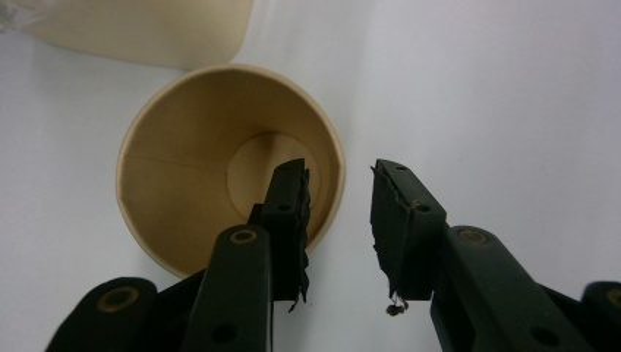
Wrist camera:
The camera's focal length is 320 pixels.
In this photo, of the tan paper cup at [189, 169] and the spot at pixel [488, 257], the more distant one is the tan paper cup at [189, 169].
The estimated depth of the spot at pixel [359, 128] from the camera is 0.182 m.
Comparing the spot at pixel [391, 260] and the spot at pixel [567, 188], the more distant object is the spot at pixel [567, 188].
